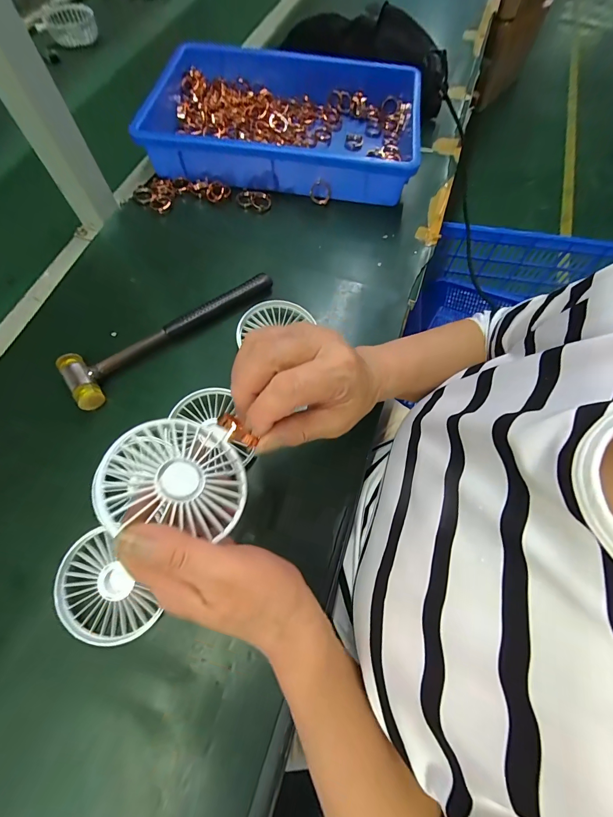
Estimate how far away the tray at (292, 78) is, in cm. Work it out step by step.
Edge pixels: (130, 123), (421, 160)
Physical size across the line of sight ≈ 43.1 cm
Size in the image = sqrt((421 - 130)^2 + (160 - 123)^2) = 293 px
Focal length ≈ 340 px
Depth = focal length * physical size / size in the image = 340 * 43.1 / 293 = 50.0 cm
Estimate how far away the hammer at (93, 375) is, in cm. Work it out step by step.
Edge pixels: (58, 372), (272, 284)
Physical size across the line of sight ≈ 25.5 cm
Size in the image = sqrt((272 - 58)^2 + (372 - 284)^2) = 231 px
Depth = focal length * physical size / size in the image = 340 * 25.5 / 231 = 37.5 cm
